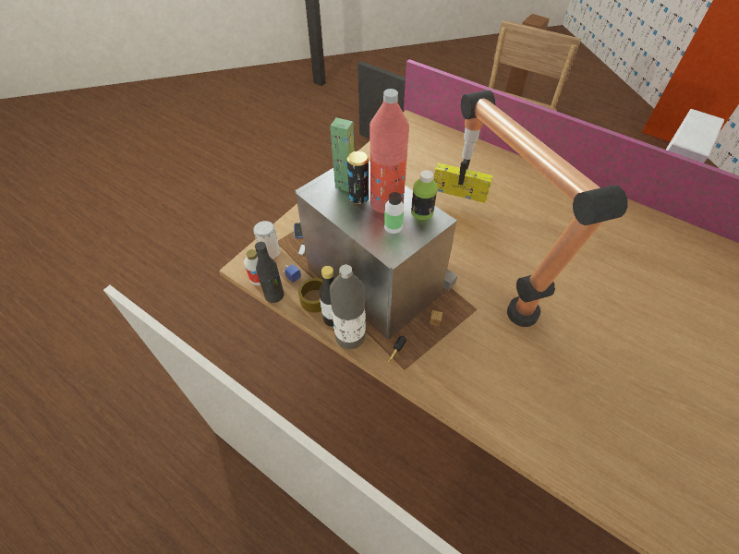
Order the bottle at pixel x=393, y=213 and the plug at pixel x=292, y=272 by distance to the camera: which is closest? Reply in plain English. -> Checking the bottle at pixel x=393, y=213 against the plug at pixel x=292, y=272, the one with less depth is the bottle.
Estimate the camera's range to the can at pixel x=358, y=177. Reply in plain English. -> In this image, the depth of the can at pixel x=358, y=177 is roughly 114.1 cm.
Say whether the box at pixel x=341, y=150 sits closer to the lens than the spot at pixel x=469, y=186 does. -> Yes.
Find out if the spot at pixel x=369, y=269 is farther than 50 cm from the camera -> Yes.
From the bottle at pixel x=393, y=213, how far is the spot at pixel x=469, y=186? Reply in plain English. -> Measured point to point, the bottle at pixel x=393, y=213 and the spot at pixel x=469, y=186 are 57.2 cm apart.
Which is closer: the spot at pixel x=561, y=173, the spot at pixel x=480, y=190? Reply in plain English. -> Measured from the camera, the closer of the spot at pixel x=561, y=173 and the spot at pixel x=480, y=190 is the spot at pixel x=561, y=173.
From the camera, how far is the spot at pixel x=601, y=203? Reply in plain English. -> The camera sees the spot at pixel x=601, y=203 at a depth of 92.3 cm.
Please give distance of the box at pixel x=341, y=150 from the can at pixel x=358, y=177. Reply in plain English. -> The real-world distance between the box at pixel x=341, y=150 and the can at pixel x=358, y=177 is approximately 7.9 cm.
